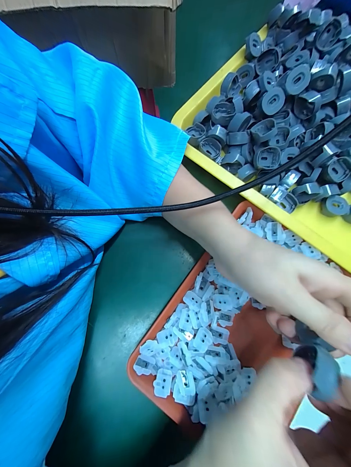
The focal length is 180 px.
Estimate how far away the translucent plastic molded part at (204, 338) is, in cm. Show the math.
Edges: (207, 328), (196, 350)
Real span ≈ 2.5 cm
Apparent span = sqrt((207 - 196)^2 + (350 - 328)^2) = 25 px
Distance from the camera = focal length * real span / apparent span = 180 * 2.5 / 25 = 18.0 cm
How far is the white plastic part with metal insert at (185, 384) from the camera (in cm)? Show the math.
Edges: (182, 370), (188, 395)
Real span ≈ 2.6 cm
Apparent span = sqrt((188 - 182)^2 + (395 - 370)^2) = 26 px
Distance from the camera = focal length * real span / apparent span = 180 * 2.6 / 26 = 18.0 cm
